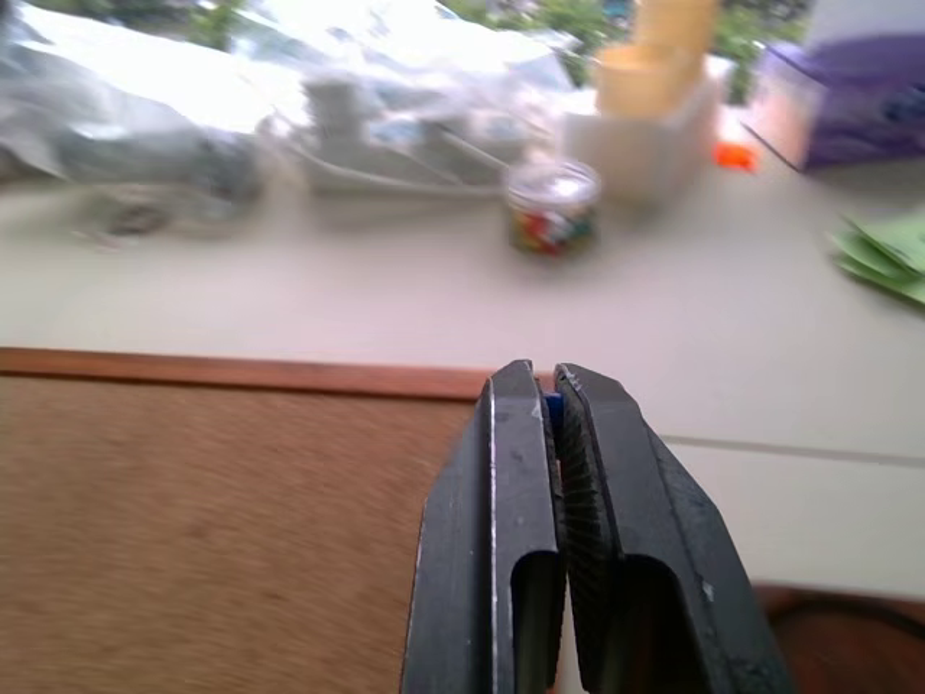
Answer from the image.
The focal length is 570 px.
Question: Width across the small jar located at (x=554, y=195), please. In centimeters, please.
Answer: Best guess: 5.3 centimeters.

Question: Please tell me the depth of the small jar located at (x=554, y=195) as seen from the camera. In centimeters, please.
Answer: It's roughly 33.5 centimeters from the lens.

